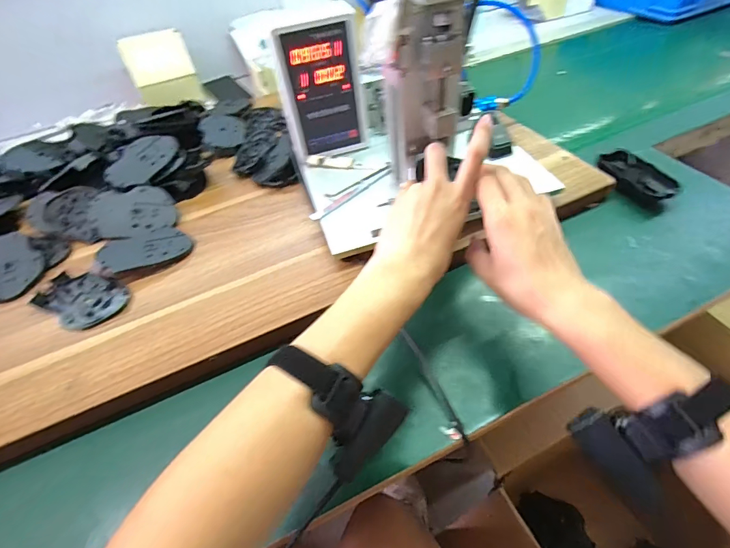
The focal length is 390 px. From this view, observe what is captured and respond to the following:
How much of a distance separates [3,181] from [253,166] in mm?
402

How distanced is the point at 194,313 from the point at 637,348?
1.405ft

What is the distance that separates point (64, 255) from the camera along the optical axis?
0.54 metres

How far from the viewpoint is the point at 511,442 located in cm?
63.4

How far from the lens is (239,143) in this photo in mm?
690

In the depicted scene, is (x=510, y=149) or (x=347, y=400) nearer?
(x=347, y=400)

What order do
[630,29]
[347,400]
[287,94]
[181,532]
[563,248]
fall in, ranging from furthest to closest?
[630,29], [287,94], [563,248], [347,400], [181,532]

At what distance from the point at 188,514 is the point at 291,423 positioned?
0.07 meters

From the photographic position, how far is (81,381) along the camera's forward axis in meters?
0.39

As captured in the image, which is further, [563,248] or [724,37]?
[724,37]

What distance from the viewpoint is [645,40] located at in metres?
1.03

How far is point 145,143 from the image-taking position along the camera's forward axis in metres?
0.61

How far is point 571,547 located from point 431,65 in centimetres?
102.4

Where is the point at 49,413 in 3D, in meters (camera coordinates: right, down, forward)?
(-0.306, 0.135, 0.376)

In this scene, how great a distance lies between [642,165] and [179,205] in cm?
67.0

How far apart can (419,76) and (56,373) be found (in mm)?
485

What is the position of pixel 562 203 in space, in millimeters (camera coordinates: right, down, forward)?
(265, -95, 516)

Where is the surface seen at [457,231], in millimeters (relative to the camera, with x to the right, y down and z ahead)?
(84, -39, 351)

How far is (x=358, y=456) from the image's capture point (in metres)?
0.28

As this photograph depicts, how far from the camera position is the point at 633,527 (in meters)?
0.85

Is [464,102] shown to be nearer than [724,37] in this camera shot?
Yes

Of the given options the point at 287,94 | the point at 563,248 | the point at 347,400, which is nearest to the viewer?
the point at 347,400

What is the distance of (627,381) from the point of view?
266 millimetres
